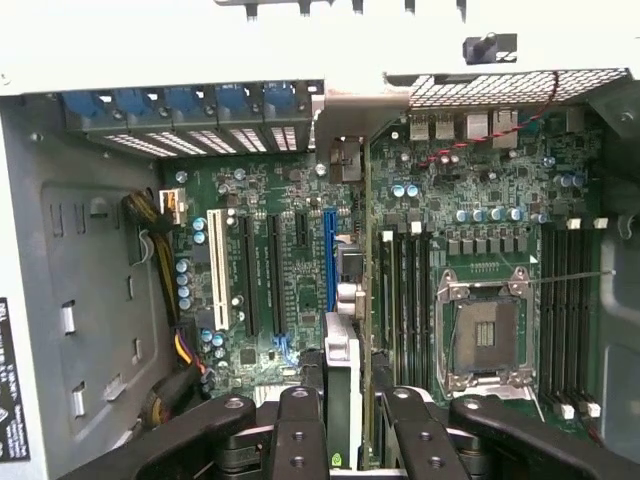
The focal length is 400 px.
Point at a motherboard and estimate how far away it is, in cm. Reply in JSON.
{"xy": [487, 227], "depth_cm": 29.4}
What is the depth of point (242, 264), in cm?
28.7
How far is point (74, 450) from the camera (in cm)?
16.9
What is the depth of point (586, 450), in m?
0.080
